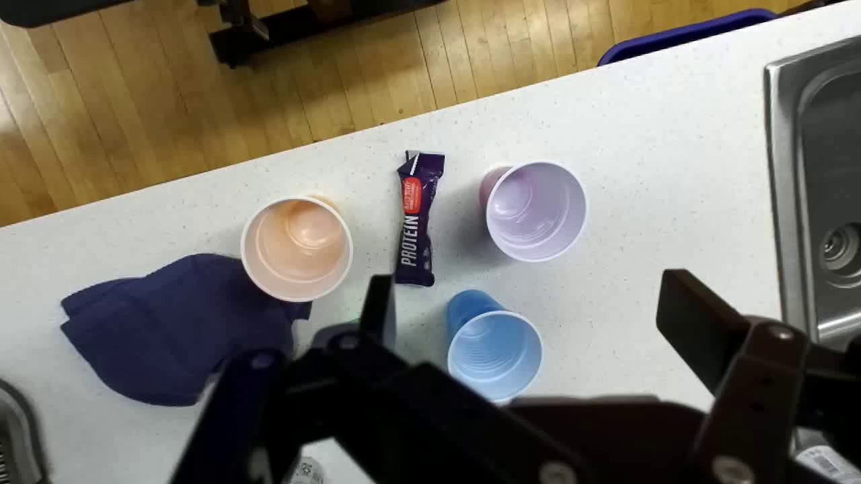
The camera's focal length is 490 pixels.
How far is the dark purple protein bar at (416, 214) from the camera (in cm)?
52.4
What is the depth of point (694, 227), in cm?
58.0
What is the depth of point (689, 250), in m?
0.587
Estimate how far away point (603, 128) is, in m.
0.540
